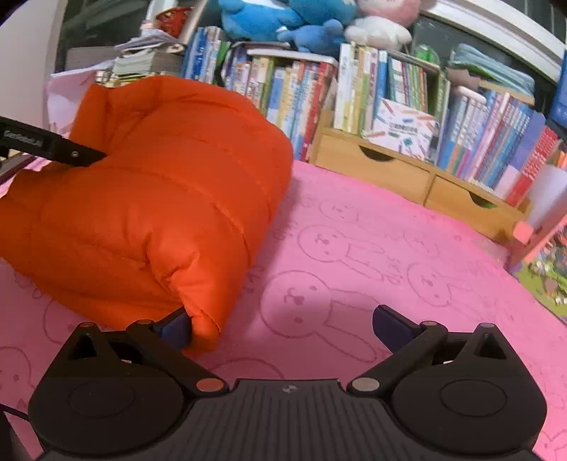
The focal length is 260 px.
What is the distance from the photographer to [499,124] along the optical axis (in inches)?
14.59

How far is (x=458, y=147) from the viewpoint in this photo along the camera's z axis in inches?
16.51

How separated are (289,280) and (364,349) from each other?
0.285ft

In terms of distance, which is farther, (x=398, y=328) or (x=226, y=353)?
(x=226, y=353)

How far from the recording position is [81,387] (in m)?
0.044

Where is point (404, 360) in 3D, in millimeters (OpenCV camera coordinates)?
(33, 32, 66)

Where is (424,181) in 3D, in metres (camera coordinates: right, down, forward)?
(0.260, -0.126, 0.456)

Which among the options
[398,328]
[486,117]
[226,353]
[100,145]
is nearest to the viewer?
[398,328]

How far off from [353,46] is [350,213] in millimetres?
388

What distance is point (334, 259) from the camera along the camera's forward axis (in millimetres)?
269

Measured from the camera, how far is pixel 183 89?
0.225 m

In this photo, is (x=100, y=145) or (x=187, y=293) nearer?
(x=187, y=293)

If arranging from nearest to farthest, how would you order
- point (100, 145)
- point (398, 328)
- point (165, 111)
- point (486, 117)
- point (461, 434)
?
point (461, 434)
point (398, 328)
point (100, 145)
point (165, 111)
point (486, 117)

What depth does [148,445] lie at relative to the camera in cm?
3.4

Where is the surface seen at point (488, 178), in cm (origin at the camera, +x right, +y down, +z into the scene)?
(41.8, -14.2, 43.4)

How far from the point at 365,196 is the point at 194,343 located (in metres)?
0.401

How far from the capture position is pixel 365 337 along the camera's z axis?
190 millimetres

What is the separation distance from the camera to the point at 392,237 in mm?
340

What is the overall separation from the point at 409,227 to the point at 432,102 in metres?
0.306

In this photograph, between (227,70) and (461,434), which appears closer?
(461,434)

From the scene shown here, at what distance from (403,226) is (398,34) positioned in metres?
0.425

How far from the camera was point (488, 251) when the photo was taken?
1.226 ft

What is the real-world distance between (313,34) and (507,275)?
0.582 meters
